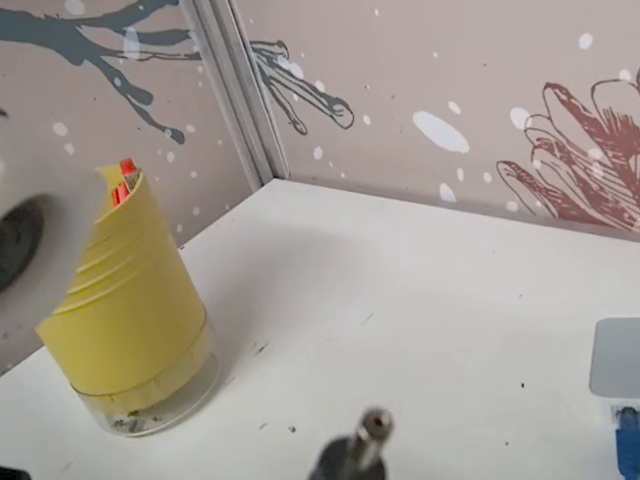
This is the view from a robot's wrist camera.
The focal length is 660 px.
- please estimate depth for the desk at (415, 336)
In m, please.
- 0.474 metres.
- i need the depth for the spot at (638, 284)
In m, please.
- 0.444 metres.
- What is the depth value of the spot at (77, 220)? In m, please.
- 0.122 metres.
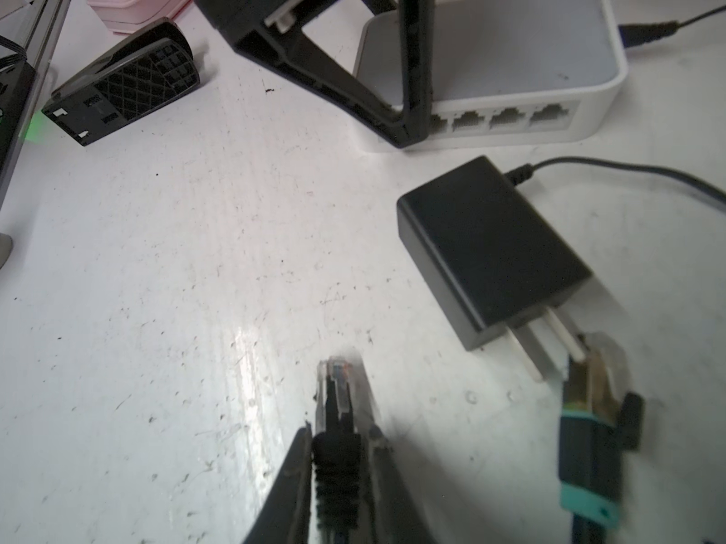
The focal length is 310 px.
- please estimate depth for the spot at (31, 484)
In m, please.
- 0.115 metres.
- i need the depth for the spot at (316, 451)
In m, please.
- 0.089 metres.
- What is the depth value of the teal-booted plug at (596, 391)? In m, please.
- 0.087 metres.
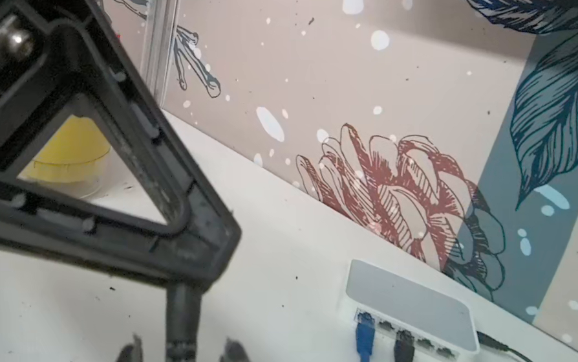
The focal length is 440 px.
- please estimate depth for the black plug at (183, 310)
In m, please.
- 0.098 metres.
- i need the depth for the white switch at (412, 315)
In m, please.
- 0.413 metres.
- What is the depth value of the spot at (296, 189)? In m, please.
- 0.614 metres.
